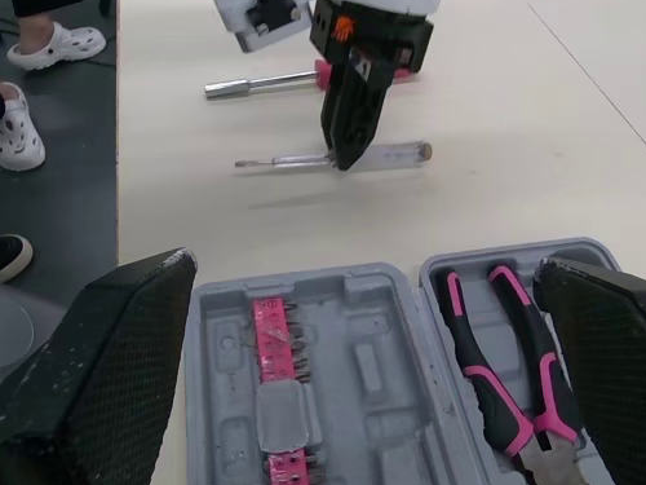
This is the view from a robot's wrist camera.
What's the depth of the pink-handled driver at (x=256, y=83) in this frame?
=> 39.1 cm
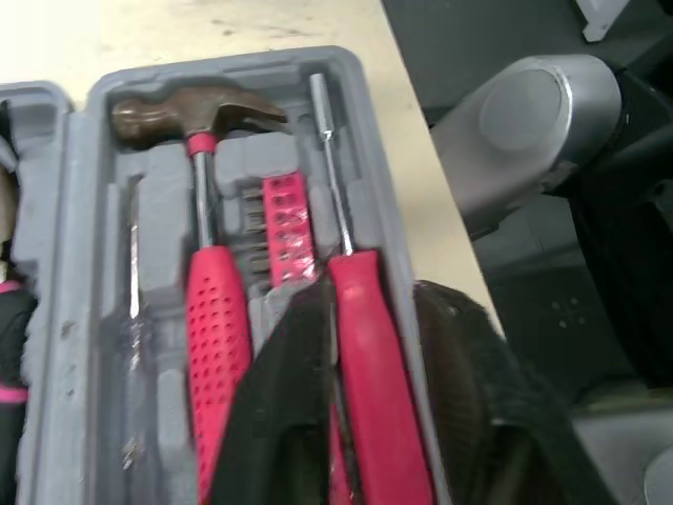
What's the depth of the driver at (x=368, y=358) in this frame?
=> 13.4 cm
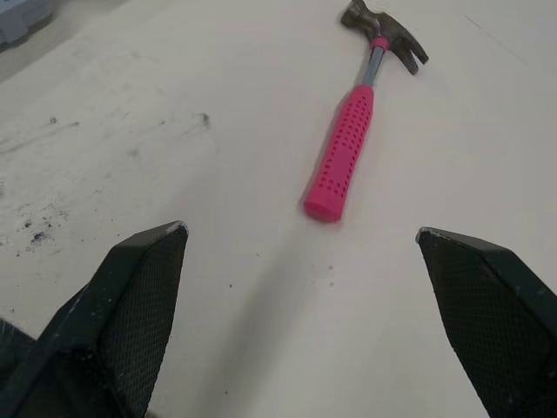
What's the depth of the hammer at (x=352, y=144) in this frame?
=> 20.5 cm
